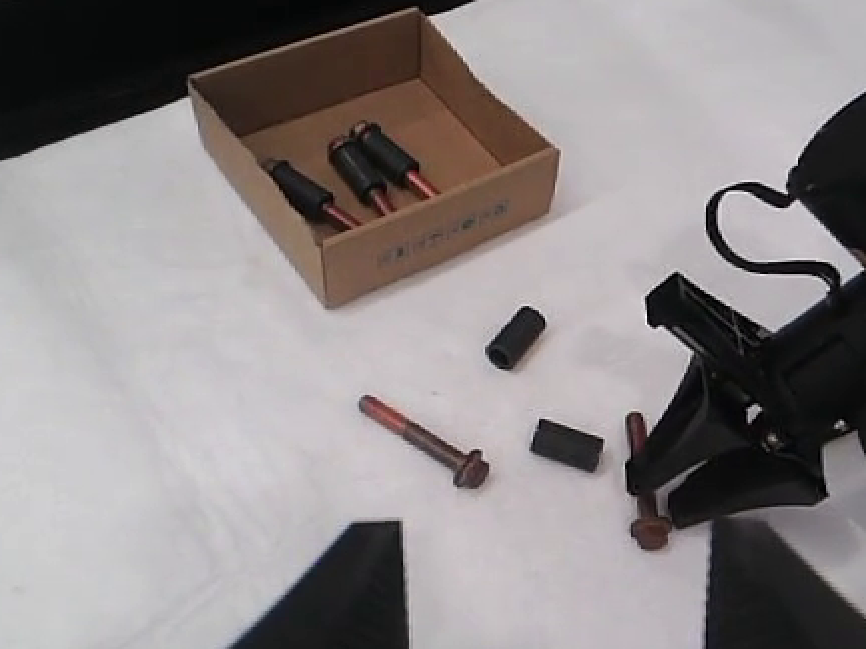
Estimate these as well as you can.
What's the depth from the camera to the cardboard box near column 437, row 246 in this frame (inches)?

21.7

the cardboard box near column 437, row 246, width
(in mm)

161

